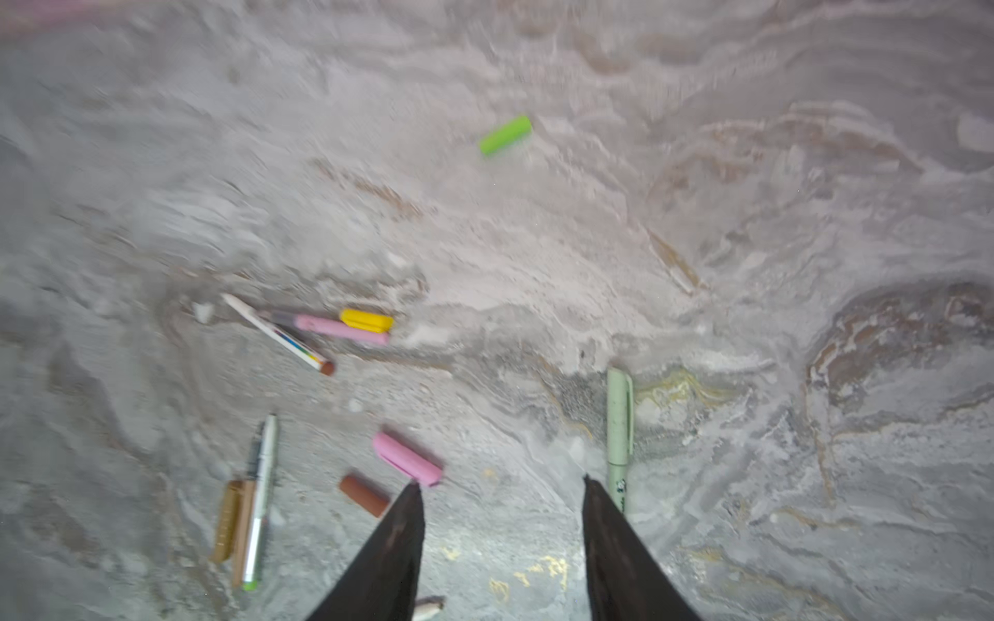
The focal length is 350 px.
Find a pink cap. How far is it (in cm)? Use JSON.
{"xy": [395, 454], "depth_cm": 26.2}
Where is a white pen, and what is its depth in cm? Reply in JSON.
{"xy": [267, 451], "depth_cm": 28.9}
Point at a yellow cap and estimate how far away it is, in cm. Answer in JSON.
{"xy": [370, 322], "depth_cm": 27.5}
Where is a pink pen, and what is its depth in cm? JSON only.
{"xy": [326, 326], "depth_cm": 28.4}
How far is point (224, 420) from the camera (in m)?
0.309
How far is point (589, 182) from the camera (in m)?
0.259
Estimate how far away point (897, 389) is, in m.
0.210
